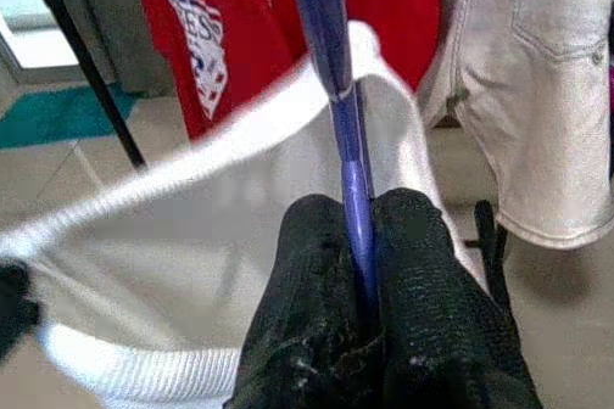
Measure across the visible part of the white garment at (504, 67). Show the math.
Actual size ~ 20.5 cm
Endpoints: (430, 68), (606, 67)
Apparent size = sqrt((606 - 430)**2 + (68 - 67)**2) = 176 px
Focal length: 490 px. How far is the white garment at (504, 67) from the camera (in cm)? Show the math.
Distance from the camera = focal length * actual size / apparent size = 490 * 20.5 / 176 = 57.1 cm
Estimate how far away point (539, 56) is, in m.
0.514
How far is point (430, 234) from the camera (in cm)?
7.6
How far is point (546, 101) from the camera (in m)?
0.524
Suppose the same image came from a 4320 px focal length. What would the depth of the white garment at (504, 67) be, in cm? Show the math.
Distance from the camera = focal length * actual size / apparent size = 4320 * 20.5 / 176 = 503.2 cm
